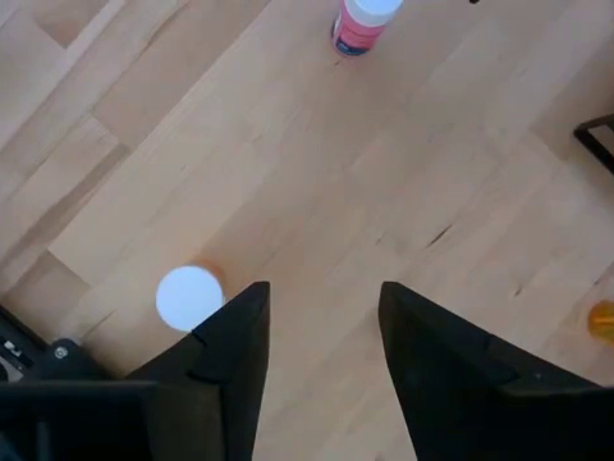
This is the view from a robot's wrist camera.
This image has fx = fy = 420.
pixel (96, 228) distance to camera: 326 mm
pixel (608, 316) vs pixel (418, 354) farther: pixel (608, 316)
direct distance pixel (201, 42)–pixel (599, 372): 460 mm
